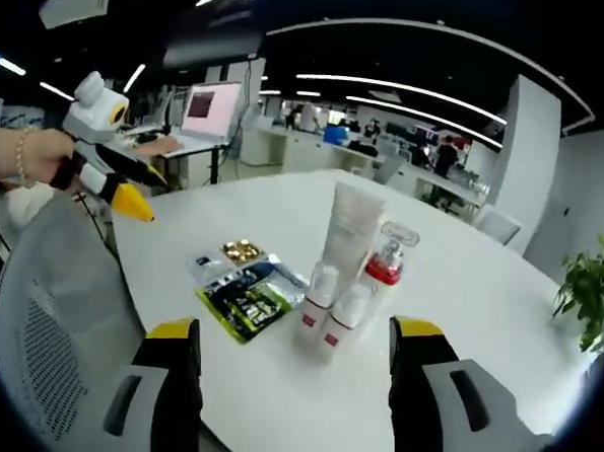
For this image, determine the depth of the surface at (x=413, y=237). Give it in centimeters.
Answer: 18.5
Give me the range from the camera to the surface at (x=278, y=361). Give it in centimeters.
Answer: 21.7
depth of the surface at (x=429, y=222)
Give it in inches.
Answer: 29.5
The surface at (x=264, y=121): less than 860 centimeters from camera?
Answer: yes
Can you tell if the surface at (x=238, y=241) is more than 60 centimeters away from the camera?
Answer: no
